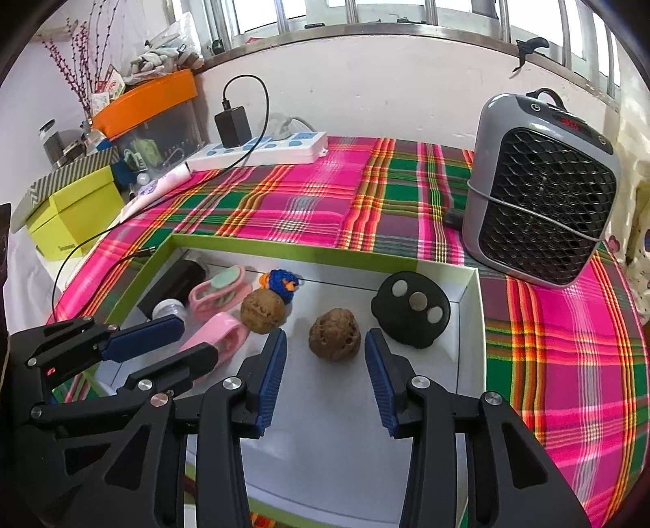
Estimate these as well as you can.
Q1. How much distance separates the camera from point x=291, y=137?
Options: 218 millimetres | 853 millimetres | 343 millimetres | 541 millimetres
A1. 343 millimetres

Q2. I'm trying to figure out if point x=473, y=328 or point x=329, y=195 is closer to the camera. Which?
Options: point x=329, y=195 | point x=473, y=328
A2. point x=473, y=328

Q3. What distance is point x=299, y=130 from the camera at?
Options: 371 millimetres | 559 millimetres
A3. 371 millimetres

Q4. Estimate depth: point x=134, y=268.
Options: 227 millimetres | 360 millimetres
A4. 227 millimetres

